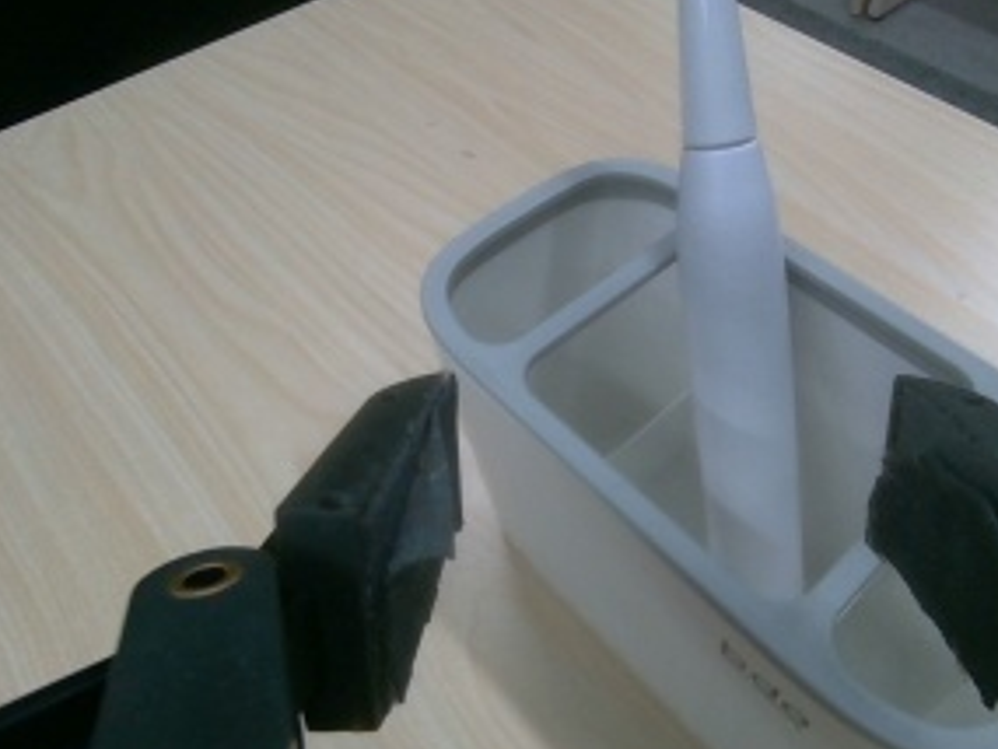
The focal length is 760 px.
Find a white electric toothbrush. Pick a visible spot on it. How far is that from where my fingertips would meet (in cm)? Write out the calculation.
Where the fingertips would meet: pixel (660, 432), depth ~ 11.2 cm
White electric toothbrush: pixel (733, 271), depth ~ 16.0 cm
Ahead = object depth - fingertip depth = 16.0 - 11.2 = 4.8 cm
Right of the fingertips ~ 1.9 cm
Down from the fingertips ~ -3.0 cm
Total distance = sqrt(ahead**2 + right**2 + down**2) = sqrt(4.8**2 + 1.9**2 + (-3.0)**2) = 6.0 cm
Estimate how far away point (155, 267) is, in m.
0.33
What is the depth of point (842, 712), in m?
0.12
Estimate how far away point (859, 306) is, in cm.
16.7
